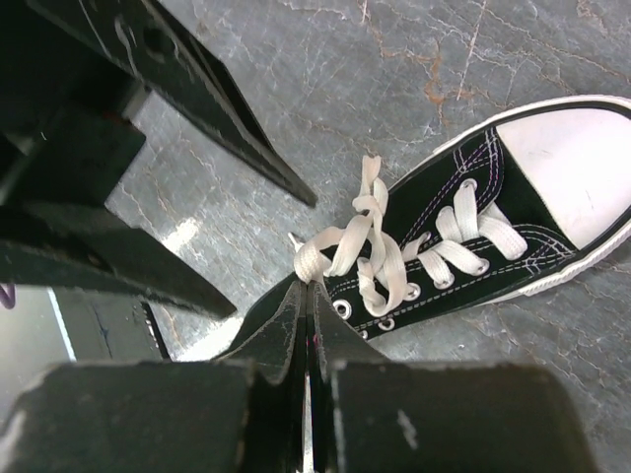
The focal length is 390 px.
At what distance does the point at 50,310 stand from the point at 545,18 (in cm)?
51.7

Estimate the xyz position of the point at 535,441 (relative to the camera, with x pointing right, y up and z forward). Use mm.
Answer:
(18, -16, 30)

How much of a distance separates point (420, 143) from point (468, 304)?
105mm

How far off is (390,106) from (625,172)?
0.448 ft

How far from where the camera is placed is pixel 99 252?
0.138 m

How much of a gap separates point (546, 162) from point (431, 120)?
0.280 ft

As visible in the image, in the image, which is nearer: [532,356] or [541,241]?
[541,241]

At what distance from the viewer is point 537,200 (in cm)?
17.0

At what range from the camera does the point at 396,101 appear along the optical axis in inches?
9.90

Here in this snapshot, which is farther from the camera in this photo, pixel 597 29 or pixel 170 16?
pixel 597 29

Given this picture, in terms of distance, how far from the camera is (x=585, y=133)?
0.166 meters

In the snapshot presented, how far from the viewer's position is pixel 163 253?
17.0 cm

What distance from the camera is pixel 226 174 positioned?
318 mm

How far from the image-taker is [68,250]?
12.8 centimetres

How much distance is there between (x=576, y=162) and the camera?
165mm

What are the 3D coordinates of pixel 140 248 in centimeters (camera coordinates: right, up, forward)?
(-7.2, -0.5, 16.0)

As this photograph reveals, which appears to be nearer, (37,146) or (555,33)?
(37,146)

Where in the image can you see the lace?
[345,245]
